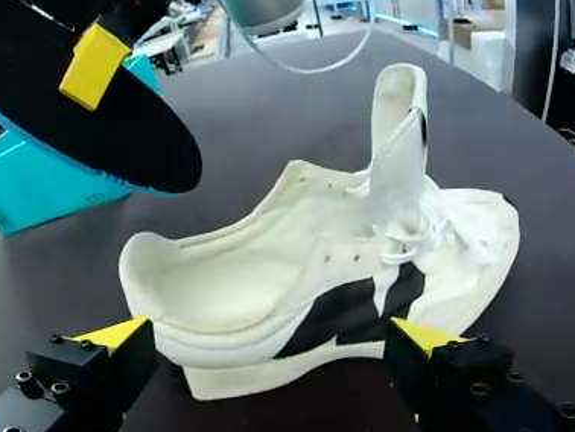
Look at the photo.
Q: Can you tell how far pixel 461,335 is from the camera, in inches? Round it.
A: 8 inches
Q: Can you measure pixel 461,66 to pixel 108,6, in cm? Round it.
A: 221 centimeters
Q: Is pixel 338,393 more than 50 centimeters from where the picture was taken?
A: no
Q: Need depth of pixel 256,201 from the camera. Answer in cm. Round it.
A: 36 centimeters
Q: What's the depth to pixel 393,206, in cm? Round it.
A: 15 centimeters
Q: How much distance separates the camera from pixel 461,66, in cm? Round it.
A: 174 centimeters
